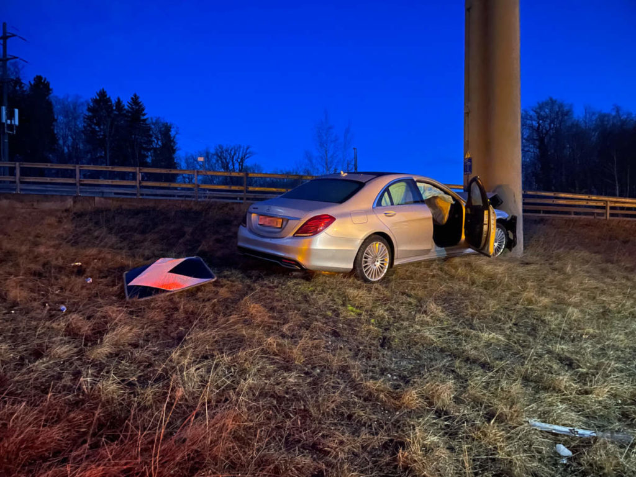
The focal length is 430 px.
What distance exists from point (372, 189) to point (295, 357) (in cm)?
301

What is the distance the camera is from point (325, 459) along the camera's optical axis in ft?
6.57

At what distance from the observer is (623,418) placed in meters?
2.55

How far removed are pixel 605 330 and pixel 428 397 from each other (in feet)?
8.44

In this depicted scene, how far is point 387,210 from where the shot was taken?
5625mm

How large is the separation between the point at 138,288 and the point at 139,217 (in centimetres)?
759

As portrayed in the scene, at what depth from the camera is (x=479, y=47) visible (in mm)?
8562

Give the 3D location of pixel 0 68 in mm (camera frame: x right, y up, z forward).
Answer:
(-21122, 11335, 28719)

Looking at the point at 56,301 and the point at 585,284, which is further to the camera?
the point at 585,284

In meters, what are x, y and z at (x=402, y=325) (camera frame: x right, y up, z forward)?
(0.79, -0.82, 4.05)

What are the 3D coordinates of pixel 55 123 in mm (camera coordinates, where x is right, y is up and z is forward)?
(-36659, 16008, 60344)

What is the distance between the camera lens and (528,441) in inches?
87.0

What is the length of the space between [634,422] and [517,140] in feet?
22.6

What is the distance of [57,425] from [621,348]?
417 cm

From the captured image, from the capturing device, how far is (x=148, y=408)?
2332mm

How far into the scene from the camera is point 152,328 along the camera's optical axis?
3564 millimetres

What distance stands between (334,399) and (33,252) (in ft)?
19.3

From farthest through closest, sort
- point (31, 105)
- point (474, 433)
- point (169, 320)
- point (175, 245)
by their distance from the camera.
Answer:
point (31, 105)
point (175, 245)
point (169, 320)
point (474, 433)

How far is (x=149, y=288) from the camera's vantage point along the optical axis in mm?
4508

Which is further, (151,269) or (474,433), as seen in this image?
(151,269)

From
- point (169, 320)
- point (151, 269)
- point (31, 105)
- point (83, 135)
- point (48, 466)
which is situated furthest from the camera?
point (83, 135)

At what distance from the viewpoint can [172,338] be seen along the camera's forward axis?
340 centimetres

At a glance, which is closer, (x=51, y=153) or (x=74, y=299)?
(x=74, y=299)
